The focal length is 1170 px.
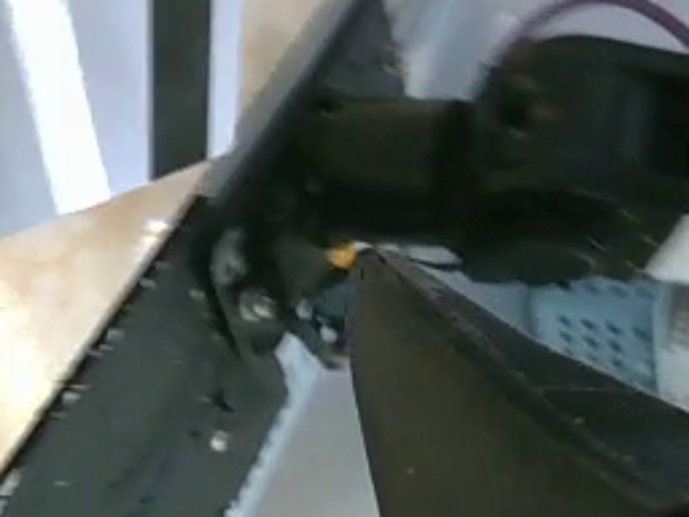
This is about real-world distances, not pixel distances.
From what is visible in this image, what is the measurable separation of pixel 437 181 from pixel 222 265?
0.09 m

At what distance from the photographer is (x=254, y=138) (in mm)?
478

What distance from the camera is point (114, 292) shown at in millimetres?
396

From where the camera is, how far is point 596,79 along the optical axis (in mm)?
445

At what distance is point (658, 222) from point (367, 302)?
0.31m

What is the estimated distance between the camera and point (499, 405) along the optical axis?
0.365 ft

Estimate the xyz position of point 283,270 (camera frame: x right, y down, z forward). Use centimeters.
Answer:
(-2.6, 0.5, 48.6)

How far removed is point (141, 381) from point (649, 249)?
185 millimetres

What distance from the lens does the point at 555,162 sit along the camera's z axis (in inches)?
17.12

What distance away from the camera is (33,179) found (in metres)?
0.19

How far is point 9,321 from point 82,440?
0.191 ft

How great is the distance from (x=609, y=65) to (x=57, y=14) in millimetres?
307

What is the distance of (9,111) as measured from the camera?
0.588 ft

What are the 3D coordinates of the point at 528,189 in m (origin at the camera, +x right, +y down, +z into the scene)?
(0.062, -0.025, 0.442)

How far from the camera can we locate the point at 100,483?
0.39 metres

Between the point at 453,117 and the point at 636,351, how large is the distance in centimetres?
40.9

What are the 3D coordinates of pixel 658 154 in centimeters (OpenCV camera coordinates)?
(10.4, -3.7, 43.8)

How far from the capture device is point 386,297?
0.14 m
